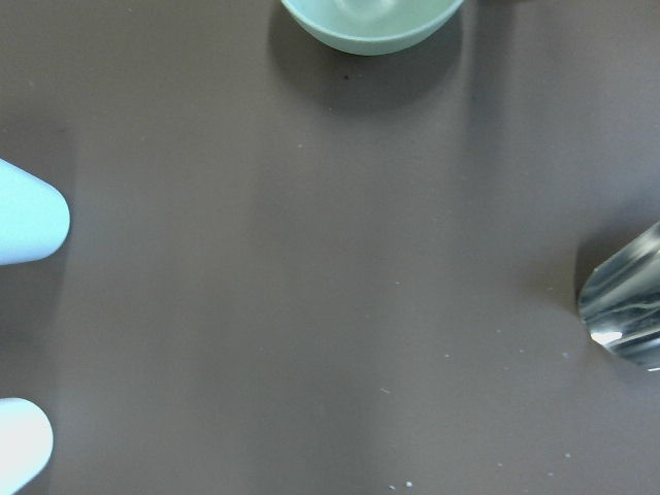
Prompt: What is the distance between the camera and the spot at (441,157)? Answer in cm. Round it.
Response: approximately 32 cm

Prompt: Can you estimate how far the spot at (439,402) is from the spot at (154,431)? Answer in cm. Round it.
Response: approximately 19 cm

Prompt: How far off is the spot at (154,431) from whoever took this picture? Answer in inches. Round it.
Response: approximately 13 in

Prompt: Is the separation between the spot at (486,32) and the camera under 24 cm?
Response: nope

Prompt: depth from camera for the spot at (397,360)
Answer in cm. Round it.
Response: approximately 32 cm

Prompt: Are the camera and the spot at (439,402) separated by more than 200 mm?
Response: yep

